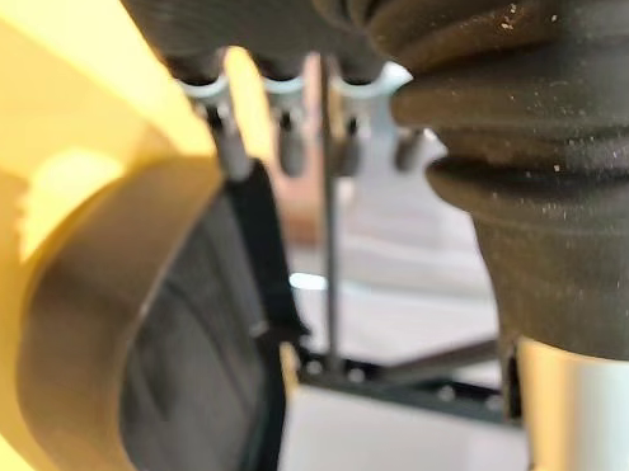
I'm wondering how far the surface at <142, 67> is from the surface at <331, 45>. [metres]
0.085 metres
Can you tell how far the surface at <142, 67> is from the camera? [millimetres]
146 millimetres
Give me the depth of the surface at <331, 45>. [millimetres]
100 millimetres
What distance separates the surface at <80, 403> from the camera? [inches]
4.1 inches
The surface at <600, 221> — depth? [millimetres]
44 millimetres
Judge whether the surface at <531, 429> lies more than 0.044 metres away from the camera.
yes
